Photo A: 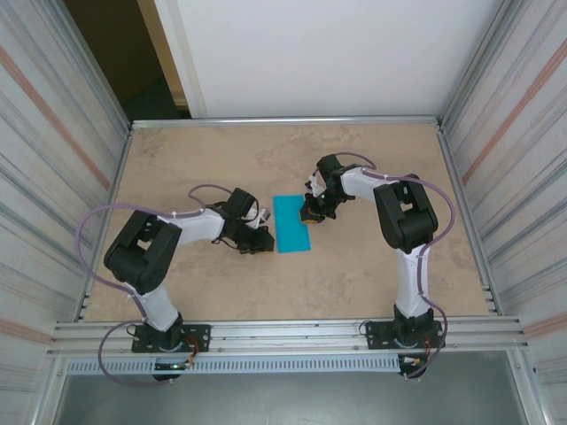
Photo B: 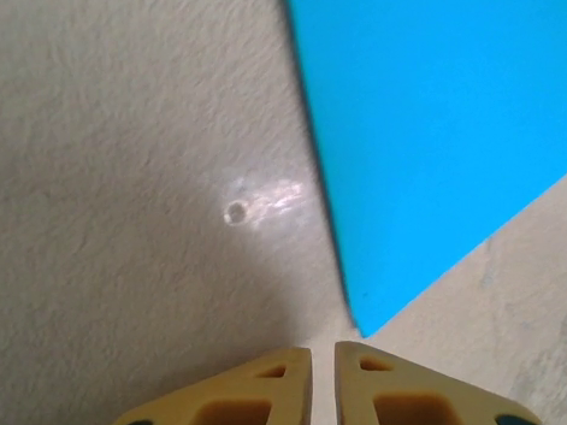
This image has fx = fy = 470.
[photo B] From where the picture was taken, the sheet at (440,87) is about 99 millimetres away.
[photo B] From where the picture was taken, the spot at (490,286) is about 141 millimetres away.
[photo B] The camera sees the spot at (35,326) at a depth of 68 millimetres.
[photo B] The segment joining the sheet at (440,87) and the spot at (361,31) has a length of 27 millimetres.
